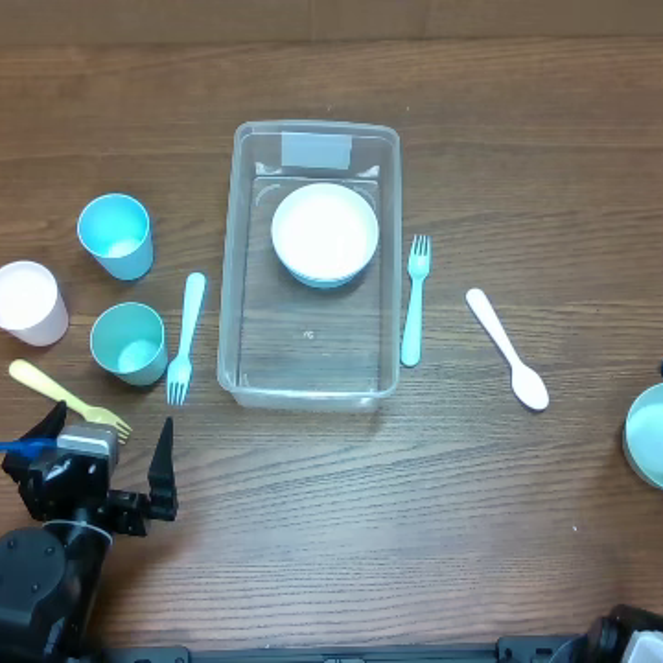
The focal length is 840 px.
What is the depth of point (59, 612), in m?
0.607
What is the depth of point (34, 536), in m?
0.592
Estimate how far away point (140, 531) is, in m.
0.723
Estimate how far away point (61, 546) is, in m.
0.589
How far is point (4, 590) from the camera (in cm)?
56.9
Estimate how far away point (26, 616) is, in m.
0.560
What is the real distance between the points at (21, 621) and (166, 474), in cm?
17.3
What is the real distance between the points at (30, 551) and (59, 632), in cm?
8.2
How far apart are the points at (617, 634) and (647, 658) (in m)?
0.058
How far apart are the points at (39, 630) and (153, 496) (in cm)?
15.5
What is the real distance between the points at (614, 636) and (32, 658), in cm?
46.8
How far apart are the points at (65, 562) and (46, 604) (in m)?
0.033
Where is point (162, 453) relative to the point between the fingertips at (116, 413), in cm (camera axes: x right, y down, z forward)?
5.0, 3.0, -4.9
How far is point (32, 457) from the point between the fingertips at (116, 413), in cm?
8.7
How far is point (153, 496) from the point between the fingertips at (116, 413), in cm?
9.6
